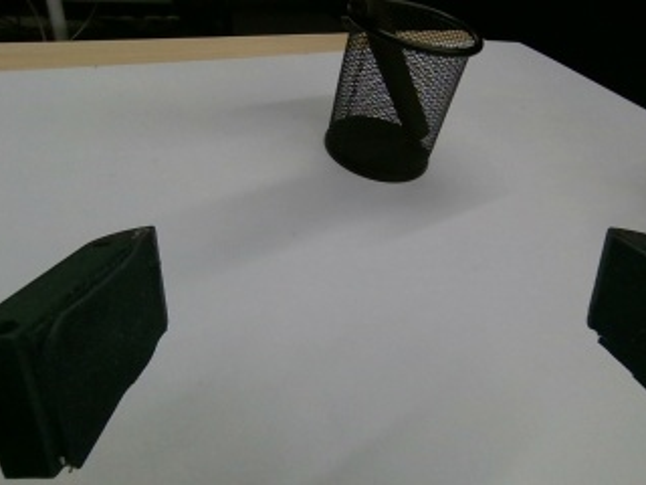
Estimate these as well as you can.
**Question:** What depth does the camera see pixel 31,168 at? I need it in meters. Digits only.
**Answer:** 0.260

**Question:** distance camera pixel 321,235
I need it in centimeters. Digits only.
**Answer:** 26.4

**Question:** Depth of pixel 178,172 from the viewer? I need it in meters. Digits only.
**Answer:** 0.281

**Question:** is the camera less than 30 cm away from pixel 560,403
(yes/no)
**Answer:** yes

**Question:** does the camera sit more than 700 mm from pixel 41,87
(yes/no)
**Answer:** no

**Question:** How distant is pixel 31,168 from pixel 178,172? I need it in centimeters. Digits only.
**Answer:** 7.9

